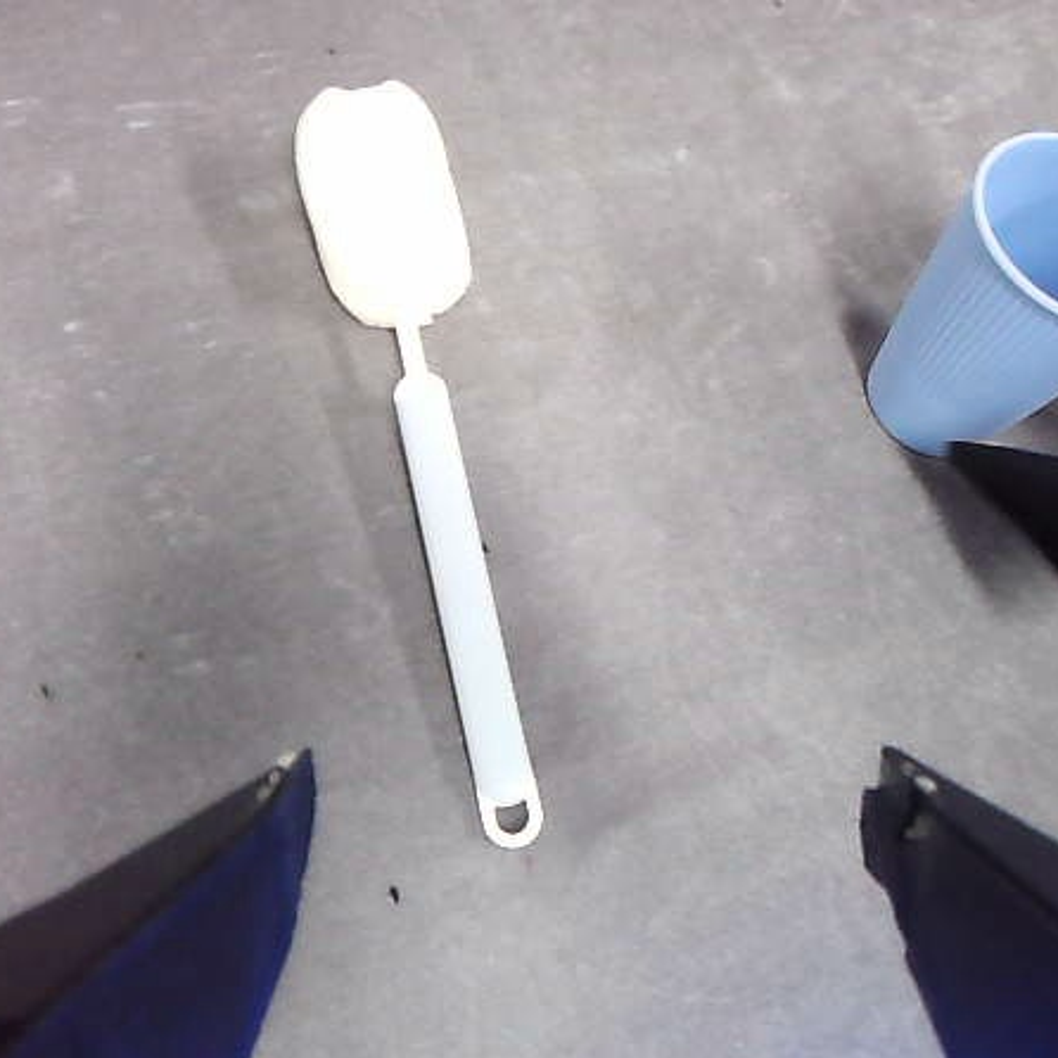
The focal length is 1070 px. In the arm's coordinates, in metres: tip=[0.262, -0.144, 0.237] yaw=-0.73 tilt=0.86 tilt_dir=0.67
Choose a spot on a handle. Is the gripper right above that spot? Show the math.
Handle: at (511, 807)
Going straight down, the gripper lands at: (445, 1023)
Offset right in the picture: about 0.016 m
Offset up in the picture: about 0.064 m
Picture right, in the arm's axes = (cos(yaw), sin(yaw)) = (cos(-0.73), sin(-0.73)) = (0.745, -0.667)
Picture up, in the arm's axes = (-sin(yaw), cos(yaw)) = (0.667, 0.745)
Move = offset right * picture right + offset up * picture up = 0.016 * (0.745, -0.667) + 0.064 * (0.667, 0.745) = (0.055, 0.037) m
Target = tip + move = (0.262, -0.144) + (0.055, 0.037) = (0.317, -0.107) m
Length of the move = sqrt(0.055^2 + 0.037^2) = 0.066 m
Lined up (within 0.02 m)? 0.066 >= 0.02, so no
